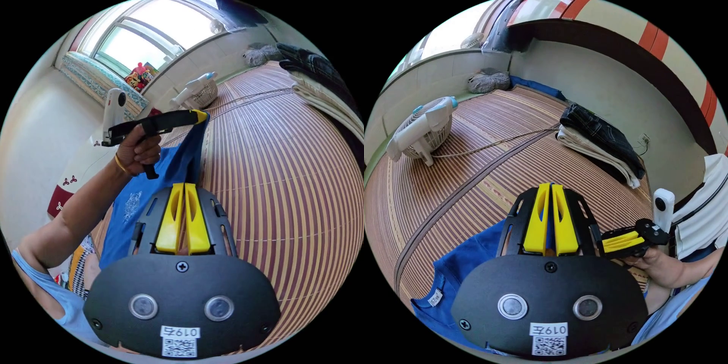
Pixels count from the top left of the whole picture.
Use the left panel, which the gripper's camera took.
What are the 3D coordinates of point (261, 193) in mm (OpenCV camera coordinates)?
(177, 19, 205)

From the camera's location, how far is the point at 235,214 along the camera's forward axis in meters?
0.225

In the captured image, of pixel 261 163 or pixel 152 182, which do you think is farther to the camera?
pixel 152 182

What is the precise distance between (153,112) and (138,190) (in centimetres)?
237.5

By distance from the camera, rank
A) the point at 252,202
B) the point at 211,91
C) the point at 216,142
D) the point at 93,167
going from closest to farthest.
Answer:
the point at 252,202 → the point at 216,142 → the point at 211,91 → the point at 93,167

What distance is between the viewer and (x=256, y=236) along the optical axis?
0.558 ft

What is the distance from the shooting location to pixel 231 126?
387mm

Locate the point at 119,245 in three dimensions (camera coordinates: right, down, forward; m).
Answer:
(-0.387, 0.368, 0.515)

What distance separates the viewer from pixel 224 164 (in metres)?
0.324

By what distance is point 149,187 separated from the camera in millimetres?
580

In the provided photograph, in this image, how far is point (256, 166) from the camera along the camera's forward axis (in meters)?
0.242

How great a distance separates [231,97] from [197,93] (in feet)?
0.907

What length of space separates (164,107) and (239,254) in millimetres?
2729

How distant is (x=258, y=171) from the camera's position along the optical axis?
0.232 meters

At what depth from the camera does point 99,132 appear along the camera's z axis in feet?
6.087

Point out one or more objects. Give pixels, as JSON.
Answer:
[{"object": "blue t-shirt", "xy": [151, 189]}]

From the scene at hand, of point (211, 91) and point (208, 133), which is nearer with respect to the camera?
point (208, 133)

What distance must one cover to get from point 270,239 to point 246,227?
0.058 m
